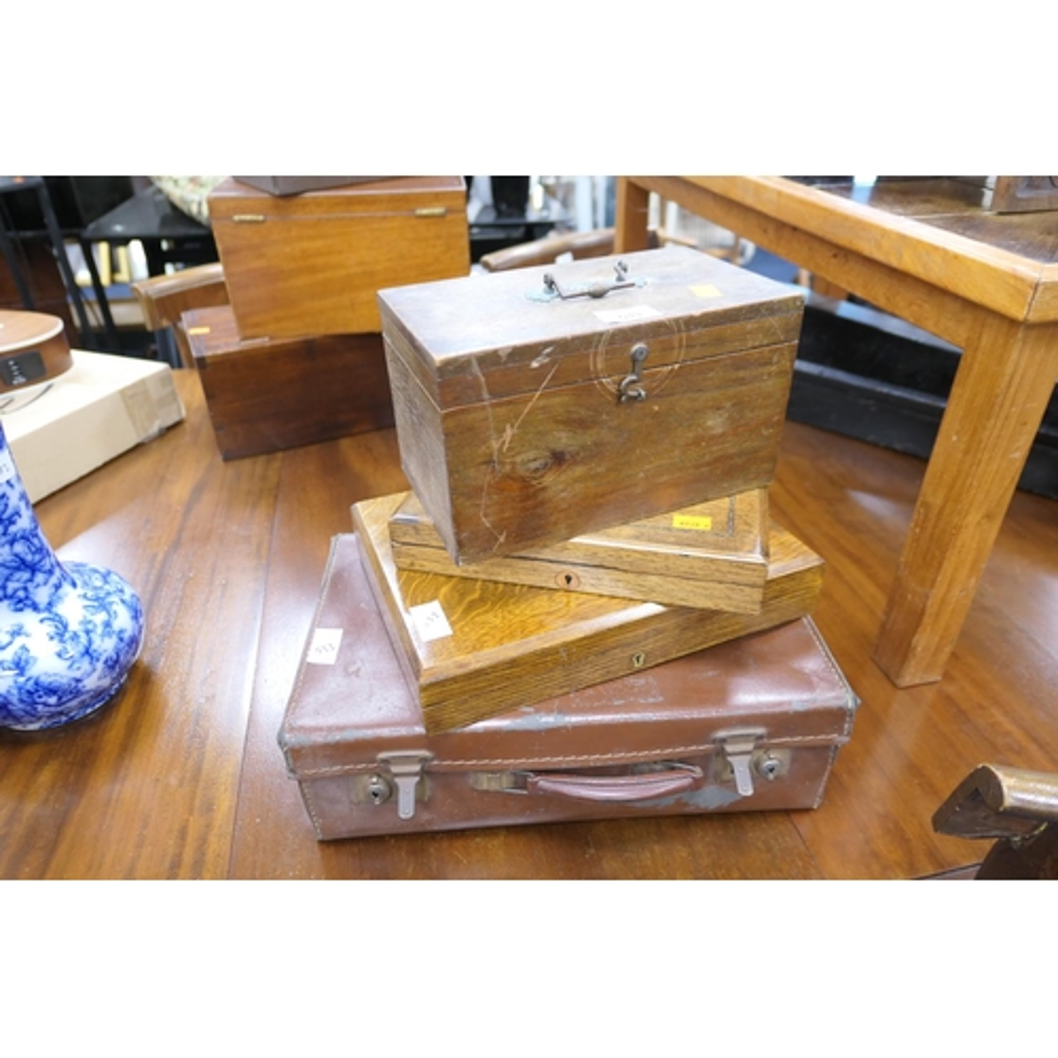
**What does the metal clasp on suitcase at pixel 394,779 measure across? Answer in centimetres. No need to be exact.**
Around 5 cm.

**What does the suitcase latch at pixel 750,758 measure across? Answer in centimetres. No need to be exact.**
Around 5 cm.

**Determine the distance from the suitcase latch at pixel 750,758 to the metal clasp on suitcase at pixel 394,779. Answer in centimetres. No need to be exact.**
Around 25 cm.

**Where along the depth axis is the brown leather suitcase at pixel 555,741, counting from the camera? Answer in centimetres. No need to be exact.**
Around 75 cm.

